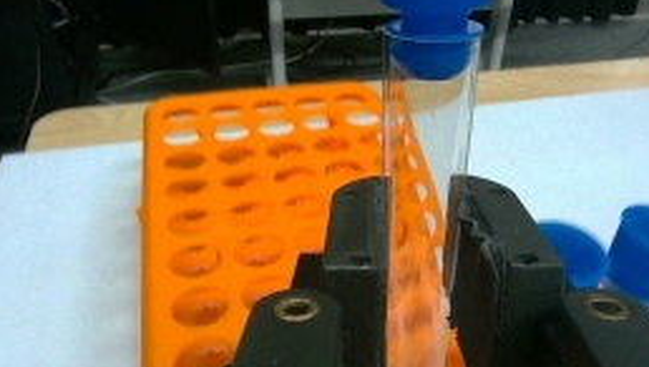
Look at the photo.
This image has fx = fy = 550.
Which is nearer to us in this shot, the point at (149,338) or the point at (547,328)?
point at (547,328)

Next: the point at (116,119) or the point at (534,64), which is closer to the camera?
point at (116,119)

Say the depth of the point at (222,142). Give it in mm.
265

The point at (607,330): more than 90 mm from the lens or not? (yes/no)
No

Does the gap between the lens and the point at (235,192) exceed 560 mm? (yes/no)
No

